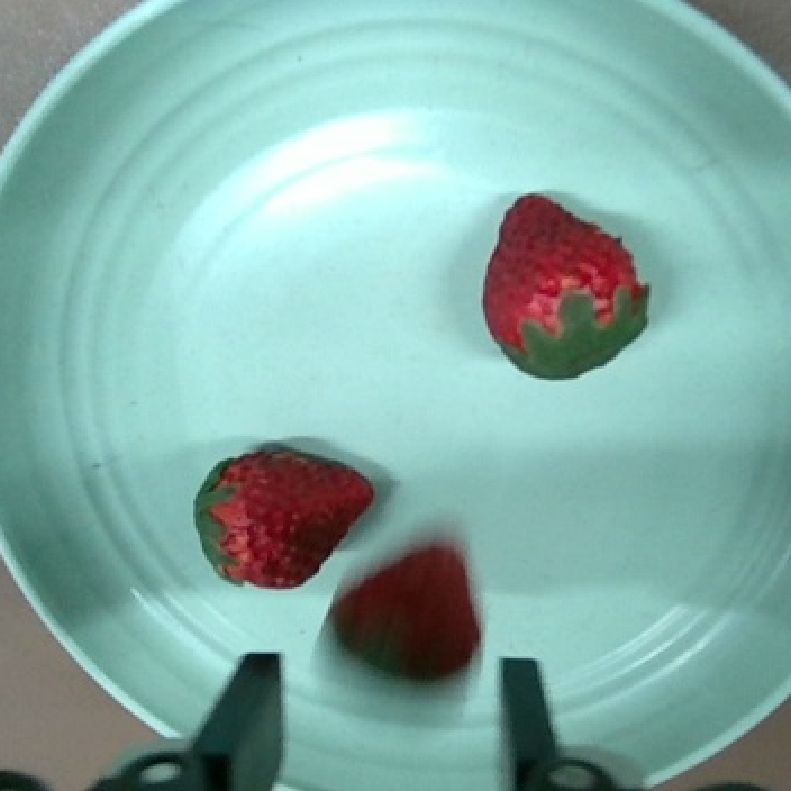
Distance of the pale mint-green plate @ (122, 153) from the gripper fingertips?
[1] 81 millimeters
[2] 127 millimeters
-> [2] 127 millimeters
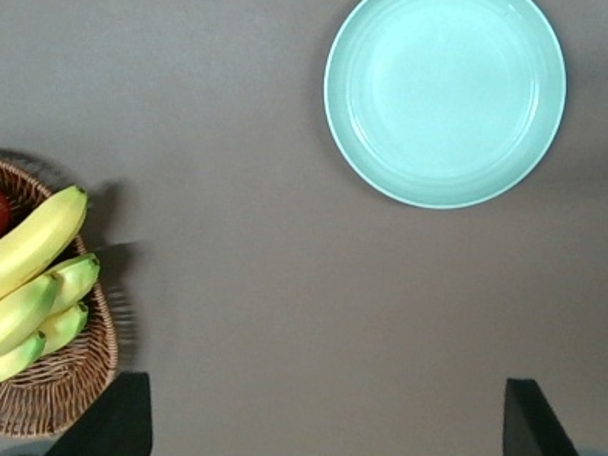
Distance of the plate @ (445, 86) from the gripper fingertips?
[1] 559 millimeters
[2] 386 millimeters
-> [2] 386 millimeters
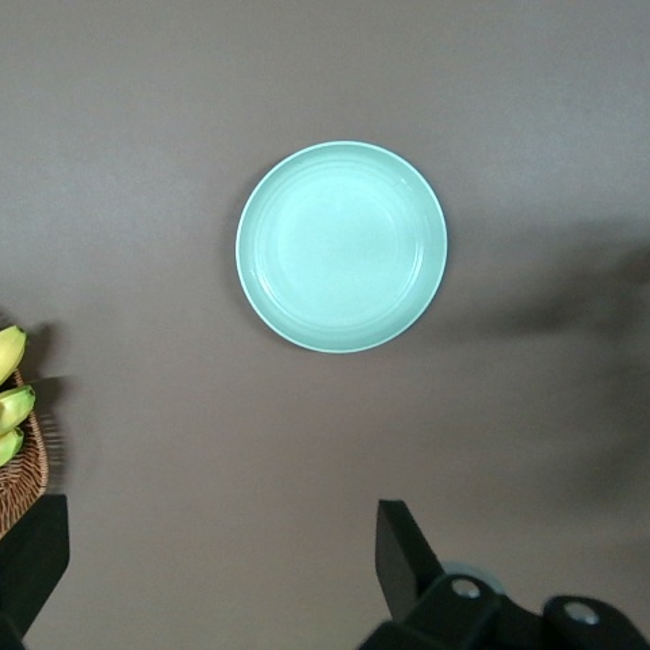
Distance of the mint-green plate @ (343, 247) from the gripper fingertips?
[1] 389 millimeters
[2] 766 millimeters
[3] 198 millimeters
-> [1] 389 millimeters
